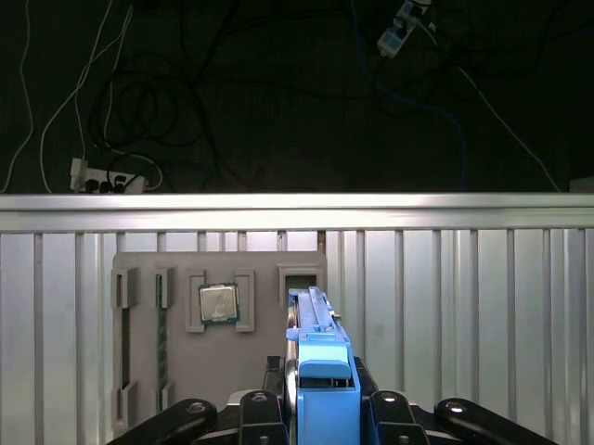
If the box drawn around the disk at (315, 324) is expanded until it covers the grey holder block at (139, 269) too, which vertical edge of the box stays where it was, the left or right one?
Answer: right
Supposing the image were spun a quarter turn four times, would the ribbed metal worktop at (464, 315) lie to the right or left of the disk at (315, 324)?
Answer: right
If the camera panned left, would the grey holder block at (139, 269)'s distance from the centre of the view grow?
Answer: no
Looking at a see-through print of this image from behind, is the square processor chip at (219, 303) to the left or right of the ribbed metal worktop at (464, 315)?
Answer: right
Suppose a laser rangefinder on the camera measures both. Which reflection returns sooner, the square processor chip at (219, 303) or the disk at (315, 324)?
Answer: the disk
